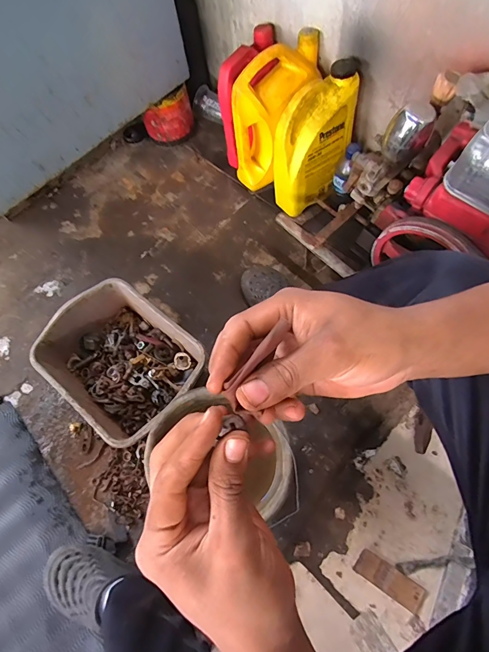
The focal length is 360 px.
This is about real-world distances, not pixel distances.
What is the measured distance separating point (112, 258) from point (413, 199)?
74.8cm

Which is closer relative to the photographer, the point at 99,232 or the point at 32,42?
the point at 32,42

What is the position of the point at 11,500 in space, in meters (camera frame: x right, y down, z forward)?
(-0.494, 0.370, 0.764)

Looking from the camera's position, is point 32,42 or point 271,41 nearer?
point 32,42

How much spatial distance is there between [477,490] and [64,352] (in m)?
0.819

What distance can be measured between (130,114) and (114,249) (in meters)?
0.342

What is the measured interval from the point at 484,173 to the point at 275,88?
543mm

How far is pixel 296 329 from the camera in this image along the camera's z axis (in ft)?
0.761

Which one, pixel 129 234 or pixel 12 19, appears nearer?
pixel 12 19

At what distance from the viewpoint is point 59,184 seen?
1074 millimetres

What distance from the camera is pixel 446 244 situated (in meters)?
0.573

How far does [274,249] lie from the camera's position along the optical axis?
0.966 m

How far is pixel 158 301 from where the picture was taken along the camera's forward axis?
92.5cm

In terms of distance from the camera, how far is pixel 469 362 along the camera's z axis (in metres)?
0.259

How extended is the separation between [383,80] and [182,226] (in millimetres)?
584

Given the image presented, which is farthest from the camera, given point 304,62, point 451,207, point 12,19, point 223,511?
point 304,62

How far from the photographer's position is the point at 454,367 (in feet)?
0.847

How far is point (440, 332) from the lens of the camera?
0.233m

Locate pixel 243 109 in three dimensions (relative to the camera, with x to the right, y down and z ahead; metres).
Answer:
(-0.002, -0.495, 0.821)

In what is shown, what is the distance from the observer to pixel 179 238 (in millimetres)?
998

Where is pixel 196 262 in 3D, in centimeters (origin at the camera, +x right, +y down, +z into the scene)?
(-12.8, -17.1, 96.5)

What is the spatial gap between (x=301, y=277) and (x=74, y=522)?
752 millimetres

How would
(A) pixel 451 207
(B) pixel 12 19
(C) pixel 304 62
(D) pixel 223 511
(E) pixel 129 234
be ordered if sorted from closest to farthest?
(D) pixel 223 511 → (A) pixel 451 207 → (B) pixel 12 19 → (C) pixel 304 62 → (E) pixel 129 234
